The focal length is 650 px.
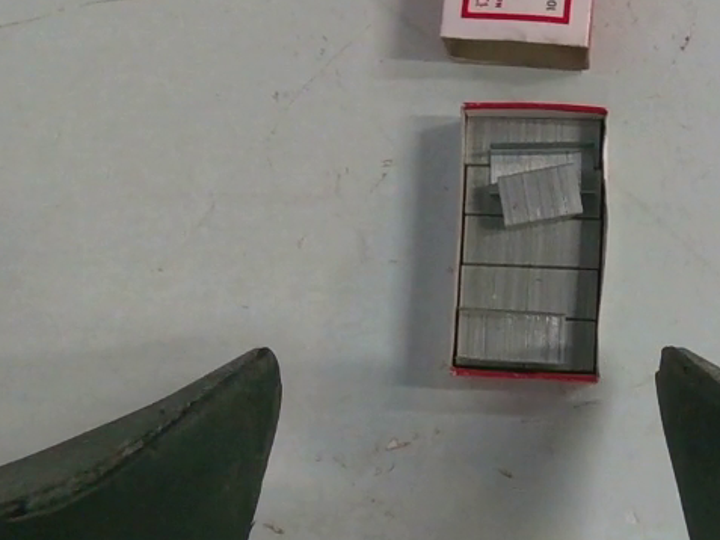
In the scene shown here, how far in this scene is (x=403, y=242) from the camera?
0.572 feet

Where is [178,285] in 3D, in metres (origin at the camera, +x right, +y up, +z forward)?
(-0.048, -0.004, 0.190)

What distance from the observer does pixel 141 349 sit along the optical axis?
190mm

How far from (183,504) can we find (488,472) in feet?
0.28

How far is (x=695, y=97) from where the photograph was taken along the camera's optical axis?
15.8 cm

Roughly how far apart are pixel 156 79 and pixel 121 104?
1.2cm

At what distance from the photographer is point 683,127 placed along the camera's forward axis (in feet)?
0.52

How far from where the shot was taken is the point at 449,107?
0.17 metres

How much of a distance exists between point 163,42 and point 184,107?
0.068 feet

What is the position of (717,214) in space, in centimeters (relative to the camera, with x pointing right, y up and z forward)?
(9.2, 1.4, 15.4)

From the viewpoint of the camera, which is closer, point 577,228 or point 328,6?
point 577,228

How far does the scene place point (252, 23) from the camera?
192 millimetres

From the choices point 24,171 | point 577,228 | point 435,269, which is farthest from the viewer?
point 24,171

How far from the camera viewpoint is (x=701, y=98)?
15.8cm

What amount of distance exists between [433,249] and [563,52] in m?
0.06

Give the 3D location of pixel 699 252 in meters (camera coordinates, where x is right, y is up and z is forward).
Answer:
(0.087, 0.005, 0.154)

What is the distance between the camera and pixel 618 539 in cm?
15.2

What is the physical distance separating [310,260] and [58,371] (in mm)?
78

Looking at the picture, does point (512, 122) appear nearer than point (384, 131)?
Yes

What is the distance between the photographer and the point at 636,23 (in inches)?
6.47

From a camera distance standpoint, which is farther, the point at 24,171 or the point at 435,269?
the point at 24,171

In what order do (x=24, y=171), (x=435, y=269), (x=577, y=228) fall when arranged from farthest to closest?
1. (x=24, y=171)
2. (x=435, y=269)
3. (x=577, y=228)

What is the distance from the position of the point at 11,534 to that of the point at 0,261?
0.501 ft
